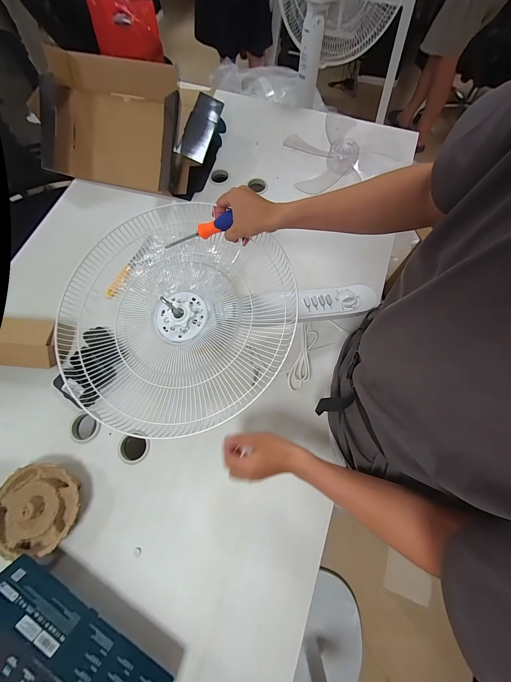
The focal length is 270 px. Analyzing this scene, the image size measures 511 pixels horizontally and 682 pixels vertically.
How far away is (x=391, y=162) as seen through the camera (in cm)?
82.5

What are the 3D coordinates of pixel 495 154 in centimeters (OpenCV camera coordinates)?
(21.4, -16.6, 23.8)

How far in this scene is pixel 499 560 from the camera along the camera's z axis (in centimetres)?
22.0

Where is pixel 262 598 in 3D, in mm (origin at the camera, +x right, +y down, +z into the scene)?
(12, 457, 477)

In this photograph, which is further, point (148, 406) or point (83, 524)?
point (83, 524)

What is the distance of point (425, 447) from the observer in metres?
0.29

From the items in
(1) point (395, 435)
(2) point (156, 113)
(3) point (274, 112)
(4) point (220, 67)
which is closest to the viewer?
(1) point (395, 435)

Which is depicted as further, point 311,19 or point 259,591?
point 311,19

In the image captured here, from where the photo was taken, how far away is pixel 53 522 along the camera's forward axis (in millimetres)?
504

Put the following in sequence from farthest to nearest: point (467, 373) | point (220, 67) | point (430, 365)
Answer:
point (220, 67), point (430, 365), point (467, 373)

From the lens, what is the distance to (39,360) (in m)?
0.60

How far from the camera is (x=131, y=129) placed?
0.77 meters

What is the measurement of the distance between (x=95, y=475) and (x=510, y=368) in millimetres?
704

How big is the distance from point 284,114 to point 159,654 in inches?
52.76

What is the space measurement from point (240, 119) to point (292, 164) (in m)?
0.23

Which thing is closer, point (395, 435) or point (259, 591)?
point (395, 435)

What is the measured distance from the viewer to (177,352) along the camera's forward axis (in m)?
0.50

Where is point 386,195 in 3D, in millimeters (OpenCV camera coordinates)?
(193, -213, 393)

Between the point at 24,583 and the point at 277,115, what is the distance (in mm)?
1283

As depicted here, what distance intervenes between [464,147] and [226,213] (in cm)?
35.1

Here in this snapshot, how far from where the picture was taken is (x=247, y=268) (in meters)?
0.67

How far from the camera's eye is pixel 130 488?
57.6 centimetres

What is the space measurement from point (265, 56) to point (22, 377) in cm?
188.9
